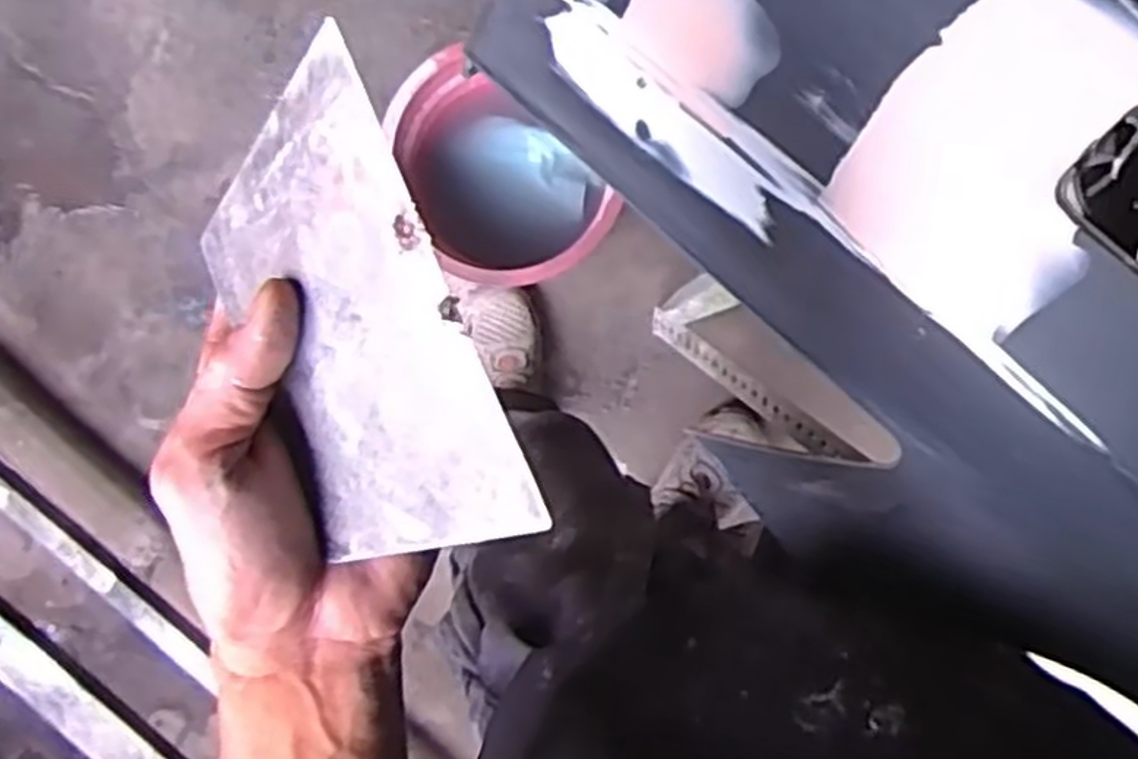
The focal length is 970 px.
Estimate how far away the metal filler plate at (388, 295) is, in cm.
27.2
